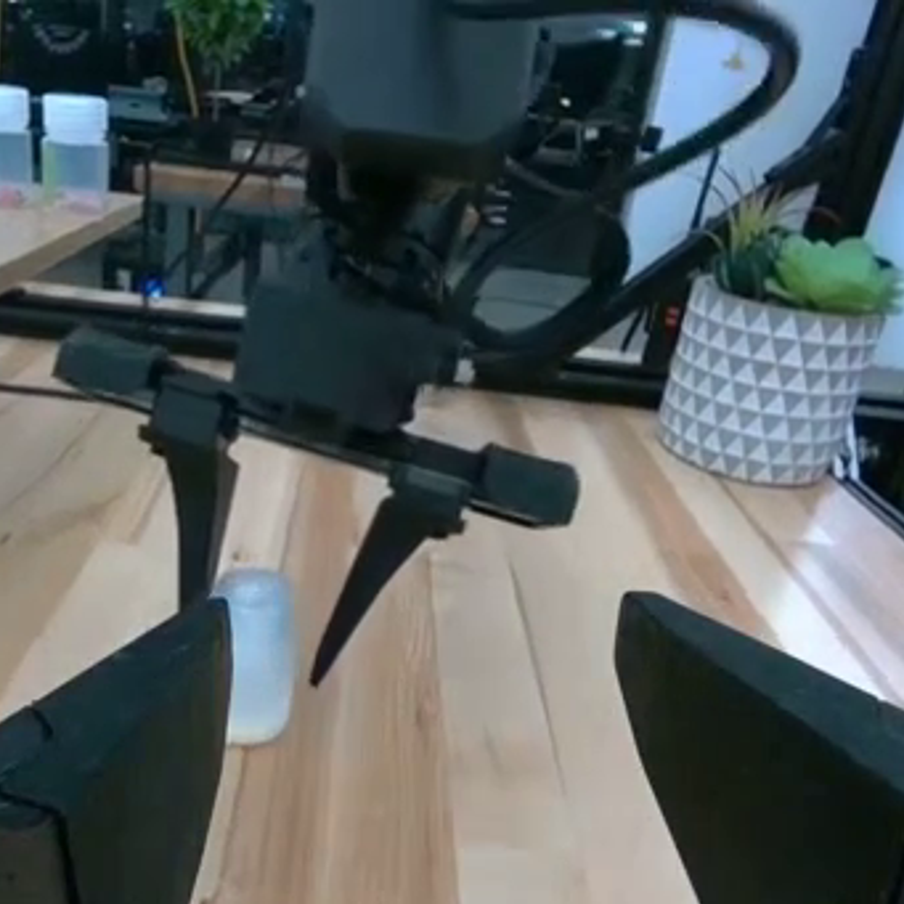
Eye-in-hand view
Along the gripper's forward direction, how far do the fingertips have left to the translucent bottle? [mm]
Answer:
175 millimetres
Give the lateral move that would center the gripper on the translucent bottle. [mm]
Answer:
Left 42 millimetres
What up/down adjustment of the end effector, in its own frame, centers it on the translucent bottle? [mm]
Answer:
Down 110 millimetres
